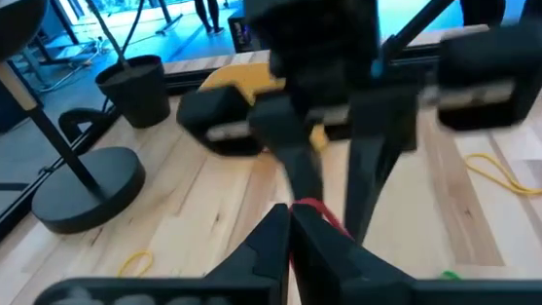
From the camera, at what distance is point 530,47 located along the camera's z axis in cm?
12.7

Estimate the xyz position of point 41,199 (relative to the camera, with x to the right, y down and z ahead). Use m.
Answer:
(-0.316, 0.064, 0.420)

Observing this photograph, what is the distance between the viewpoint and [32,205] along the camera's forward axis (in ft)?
1.358

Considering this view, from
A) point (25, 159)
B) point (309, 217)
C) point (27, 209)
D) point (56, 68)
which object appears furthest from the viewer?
point (56, 68)

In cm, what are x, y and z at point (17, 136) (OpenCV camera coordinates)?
(-223.0, -13.7, 269.3)

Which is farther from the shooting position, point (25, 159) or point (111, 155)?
point (25, 159)

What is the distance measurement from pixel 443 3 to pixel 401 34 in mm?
71

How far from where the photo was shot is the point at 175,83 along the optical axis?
2.253 feet

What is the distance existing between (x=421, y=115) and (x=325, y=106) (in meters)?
0.333

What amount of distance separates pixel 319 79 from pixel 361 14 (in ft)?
0.120

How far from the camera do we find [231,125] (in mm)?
203

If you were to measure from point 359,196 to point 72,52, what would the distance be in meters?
4.821

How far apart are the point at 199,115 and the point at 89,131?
0.491 metres

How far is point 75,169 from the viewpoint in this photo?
422 millimetres

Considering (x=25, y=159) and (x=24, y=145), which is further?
(x=24, y=145)

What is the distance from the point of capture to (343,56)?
168 mm

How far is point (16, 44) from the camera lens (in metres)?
0.306

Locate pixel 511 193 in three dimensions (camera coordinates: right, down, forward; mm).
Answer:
(247, 42, 326)

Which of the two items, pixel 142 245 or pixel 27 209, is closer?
pixel 142 245

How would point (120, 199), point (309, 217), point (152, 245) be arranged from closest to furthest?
1. point (309, 217)
2. point (152, 245)
3. point (120, 199)

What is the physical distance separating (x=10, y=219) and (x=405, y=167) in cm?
53.4

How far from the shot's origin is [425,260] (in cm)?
28.6

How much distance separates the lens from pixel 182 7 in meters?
4.346
